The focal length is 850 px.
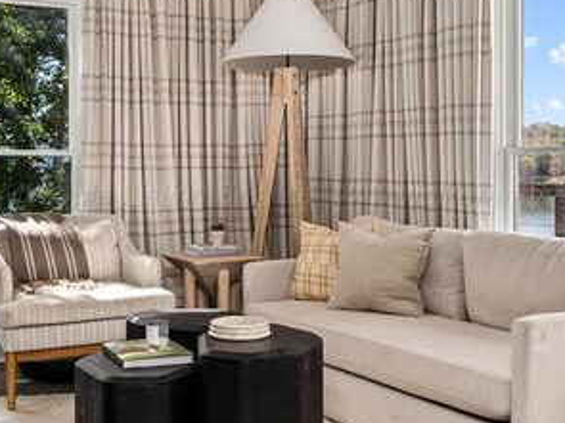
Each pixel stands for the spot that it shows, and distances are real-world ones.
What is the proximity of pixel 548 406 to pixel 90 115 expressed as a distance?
3230mm

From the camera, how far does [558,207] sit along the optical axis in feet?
14.2

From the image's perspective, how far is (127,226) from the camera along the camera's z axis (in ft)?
16.9

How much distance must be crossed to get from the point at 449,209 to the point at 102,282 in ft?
6.18

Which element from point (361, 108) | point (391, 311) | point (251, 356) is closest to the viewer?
point (251, 356)

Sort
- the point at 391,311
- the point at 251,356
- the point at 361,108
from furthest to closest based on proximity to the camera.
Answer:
the point at 361,108, the point at 391,311, the point at 251,356

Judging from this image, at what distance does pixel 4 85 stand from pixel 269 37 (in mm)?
1730

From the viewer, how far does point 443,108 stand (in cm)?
462

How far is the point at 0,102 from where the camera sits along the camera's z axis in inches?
195

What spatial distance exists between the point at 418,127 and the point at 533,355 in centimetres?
215

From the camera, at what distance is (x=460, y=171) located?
4525mm

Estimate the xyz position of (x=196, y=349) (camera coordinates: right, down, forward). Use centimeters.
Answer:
(-32, 52, 319)

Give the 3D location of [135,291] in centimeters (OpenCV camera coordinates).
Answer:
(-74, 40, 421)

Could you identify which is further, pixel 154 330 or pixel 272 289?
pixel 272 289

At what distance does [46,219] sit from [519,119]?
8.50 ft

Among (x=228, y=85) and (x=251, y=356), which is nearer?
(x=251, y=356)

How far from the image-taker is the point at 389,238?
4080 millimetres

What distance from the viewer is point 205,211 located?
548 centimetres

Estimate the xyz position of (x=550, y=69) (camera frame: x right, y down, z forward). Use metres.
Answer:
(1.33, -0.71, 4.37)

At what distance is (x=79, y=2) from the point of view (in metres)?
5.07

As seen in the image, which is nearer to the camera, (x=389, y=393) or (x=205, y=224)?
(x=389, y=393)

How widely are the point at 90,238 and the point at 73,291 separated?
59 cm

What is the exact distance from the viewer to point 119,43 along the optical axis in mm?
5129
